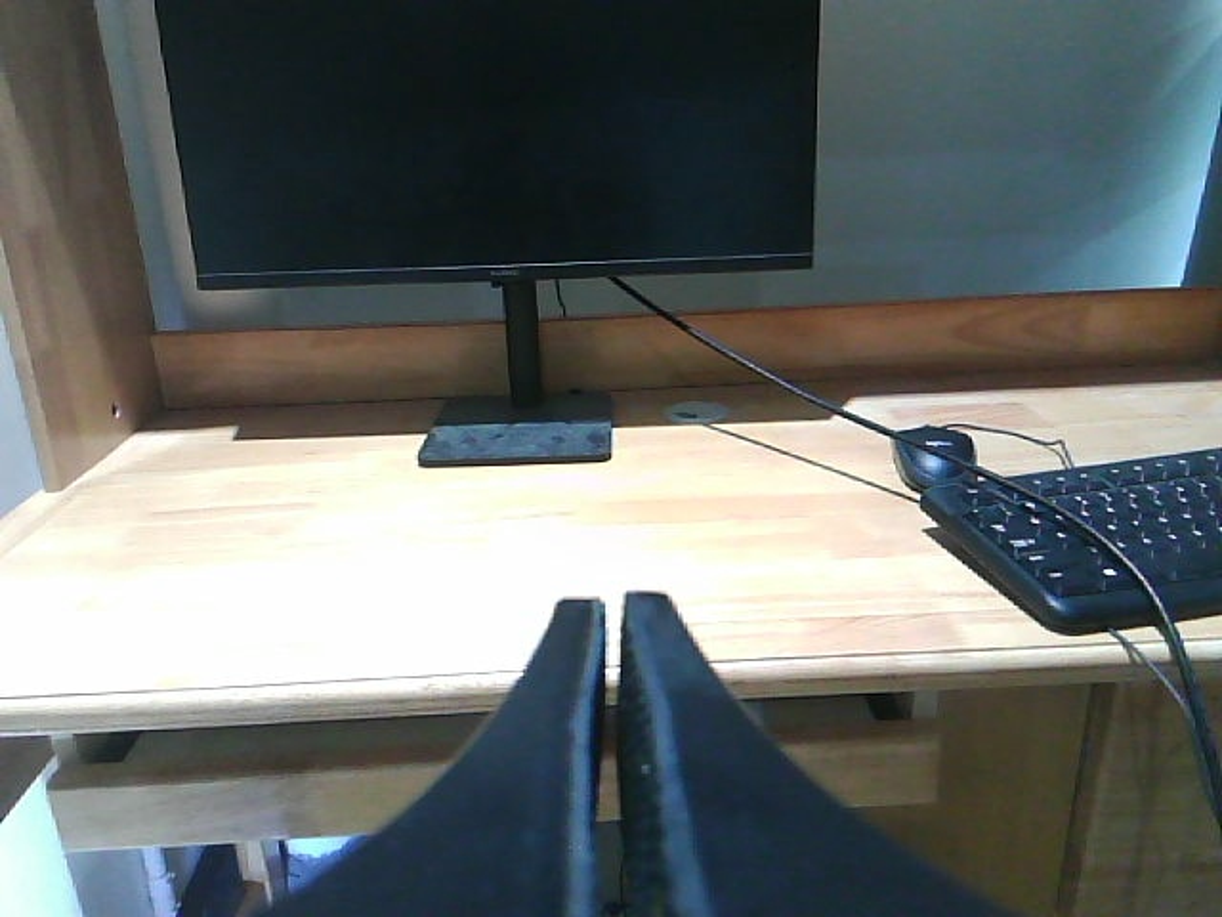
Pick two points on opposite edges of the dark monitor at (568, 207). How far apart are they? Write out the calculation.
Physical size ≈ 53.1 cm
Edges: (186, 207), (814, 207)
Size in the image = 814 - 186 = 628 px
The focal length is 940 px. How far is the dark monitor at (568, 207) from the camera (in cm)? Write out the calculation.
Distance from the camera = focal length * physical size / size in the image = 940 * 53.1 / 628 = 79.5 cm
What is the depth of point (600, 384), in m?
1.009
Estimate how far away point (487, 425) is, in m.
0.899
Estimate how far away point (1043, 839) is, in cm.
63.6
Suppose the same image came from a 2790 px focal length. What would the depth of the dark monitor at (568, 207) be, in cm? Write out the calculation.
Distance from the camera = focal length * physical size / size in the image = 2790 * 53.1 / 628 = 235.9 cm
